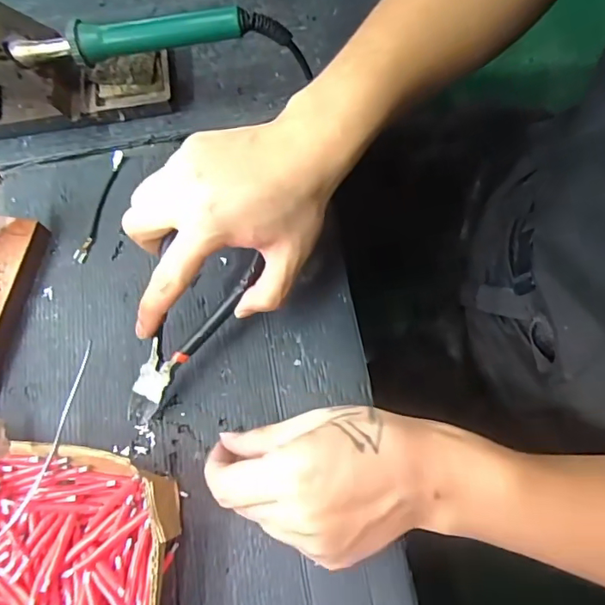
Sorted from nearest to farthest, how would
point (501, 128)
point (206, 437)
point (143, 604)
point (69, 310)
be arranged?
point (143, 604), point (206, 437), point (69, 310), point (501, 128)

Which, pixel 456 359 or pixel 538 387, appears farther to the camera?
pixel 456 359

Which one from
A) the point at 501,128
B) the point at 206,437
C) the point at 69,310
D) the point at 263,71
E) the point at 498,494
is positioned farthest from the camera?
the point at 501,128

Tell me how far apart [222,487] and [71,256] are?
224 mm

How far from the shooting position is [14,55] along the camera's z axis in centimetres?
37.4

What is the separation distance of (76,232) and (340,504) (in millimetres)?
288

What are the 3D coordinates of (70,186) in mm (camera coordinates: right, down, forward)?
(-190, -95, 408)

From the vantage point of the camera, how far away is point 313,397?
347 mm

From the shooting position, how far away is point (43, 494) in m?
0.308

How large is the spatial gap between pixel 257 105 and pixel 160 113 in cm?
8.3

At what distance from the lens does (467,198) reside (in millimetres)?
506

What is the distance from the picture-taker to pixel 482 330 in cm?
44.3

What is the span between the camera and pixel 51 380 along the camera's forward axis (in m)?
0.356

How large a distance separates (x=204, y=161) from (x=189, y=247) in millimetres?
54

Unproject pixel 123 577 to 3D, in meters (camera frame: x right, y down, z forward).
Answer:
(-0.104, 0.159, 0.290)

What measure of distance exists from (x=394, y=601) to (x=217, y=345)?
20.0 centimetres

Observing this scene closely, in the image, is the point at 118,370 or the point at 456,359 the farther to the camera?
the point at 456,359

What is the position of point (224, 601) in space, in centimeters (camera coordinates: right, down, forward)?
(-4.8, 18.3, 30.6)

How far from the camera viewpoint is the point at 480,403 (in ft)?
1.459

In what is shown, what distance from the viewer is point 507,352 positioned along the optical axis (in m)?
0.424

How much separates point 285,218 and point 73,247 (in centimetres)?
19.7

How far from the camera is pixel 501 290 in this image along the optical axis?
1.399 feet

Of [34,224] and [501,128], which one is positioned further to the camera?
[501,128]
